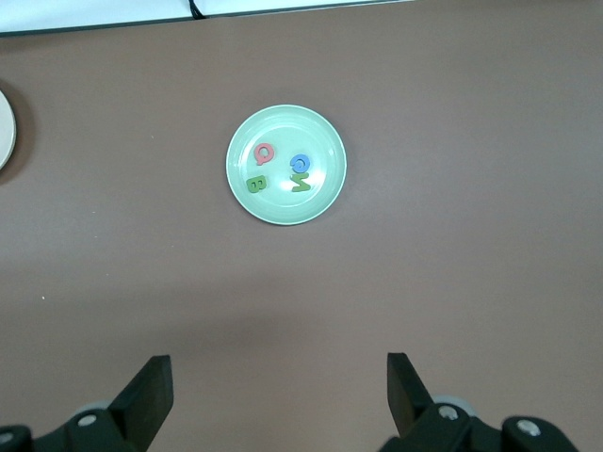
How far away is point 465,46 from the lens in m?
0.623

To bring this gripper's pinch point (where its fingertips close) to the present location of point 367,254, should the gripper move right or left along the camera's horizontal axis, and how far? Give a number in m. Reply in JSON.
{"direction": "right", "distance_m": 0.120}

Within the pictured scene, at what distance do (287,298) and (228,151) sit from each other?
26.7cm

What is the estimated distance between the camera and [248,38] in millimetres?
622

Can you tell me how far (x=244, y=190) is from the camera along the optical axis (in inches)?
24.01

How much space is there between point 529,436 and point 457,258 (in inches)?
22.46

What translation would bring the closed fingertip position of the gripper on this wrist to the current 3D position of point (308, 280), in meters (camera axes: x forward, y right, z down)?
(0.459, 0.019, 0.030)

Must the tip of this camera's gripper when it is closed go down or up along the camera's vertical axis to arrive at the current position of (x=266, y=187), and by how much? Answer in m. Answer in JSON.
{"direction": "up", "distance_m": 0.127}

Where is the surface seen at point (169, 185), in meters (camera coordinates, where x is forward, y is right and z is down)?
(0.622, -0.230, -0.071)

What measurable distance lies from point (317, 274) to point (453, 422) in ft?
1.721

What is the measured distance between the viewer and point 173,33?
621 mm

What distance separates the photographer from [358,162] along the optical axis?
62.3cm

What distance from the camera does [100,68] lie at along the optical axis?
0.620 meters

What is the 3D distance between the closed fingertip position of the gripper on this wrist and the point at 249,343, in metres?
0.487

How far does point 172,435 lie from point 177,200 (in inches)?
16.01

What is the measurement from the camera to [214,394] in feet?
2.045

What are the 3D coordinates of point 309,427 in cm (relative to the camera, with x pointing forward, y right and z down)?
(62.4, 1.0, 34.4)

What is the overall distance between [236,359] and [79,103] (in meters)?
0.516

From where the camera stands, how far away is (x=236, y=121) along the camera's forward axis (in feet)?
2.041

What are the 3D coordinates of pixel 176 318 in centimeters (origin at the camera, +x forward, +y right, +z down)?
(62.3, -21.8, 15.6)

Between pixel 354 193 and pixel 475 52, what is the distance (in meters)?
0.322

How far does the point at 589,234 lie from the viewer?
624 millimetres
